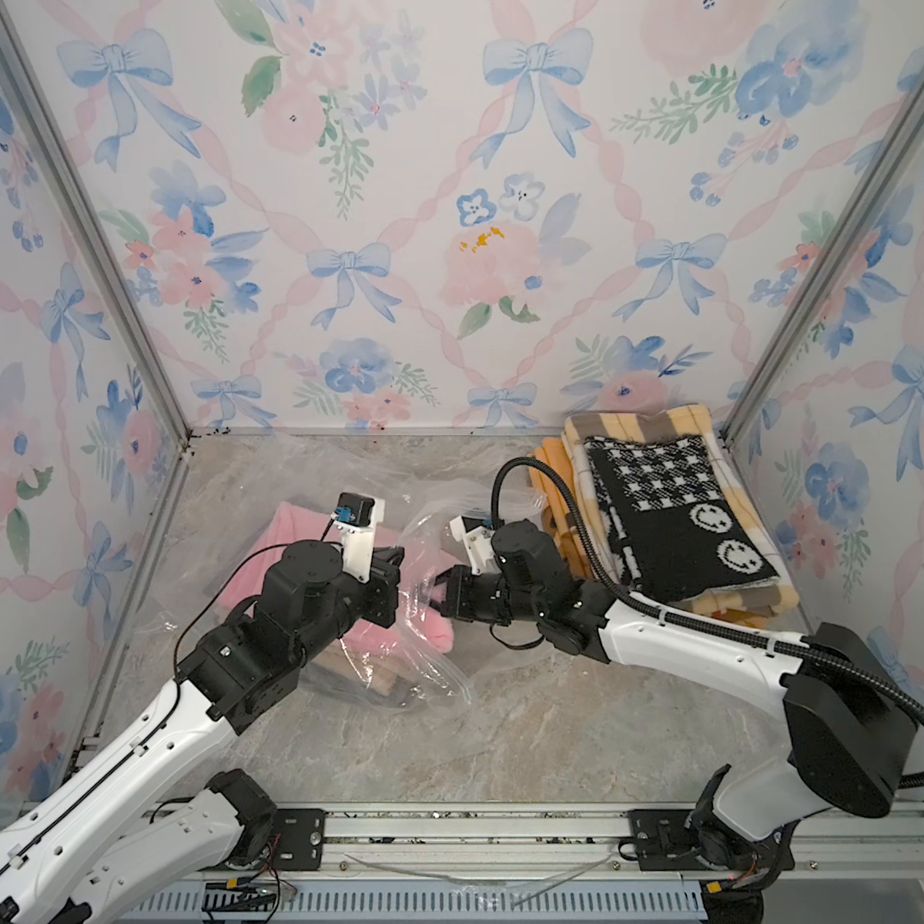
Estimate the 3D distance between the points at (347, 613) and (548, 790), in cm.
43.8
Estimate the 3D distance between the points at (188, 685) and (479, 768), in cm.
49.0
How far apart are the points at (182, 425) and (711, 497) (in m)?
1.051
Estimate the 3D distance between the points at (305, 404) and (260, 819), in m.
0.802
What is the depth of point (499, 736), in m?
0.847
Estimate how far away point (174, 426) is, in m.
1.229
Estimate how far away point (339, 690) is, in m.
0.835
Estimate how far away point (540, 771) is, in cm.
81.8
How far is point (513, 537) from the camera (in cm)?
65.7
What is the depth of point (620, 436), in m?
1.103
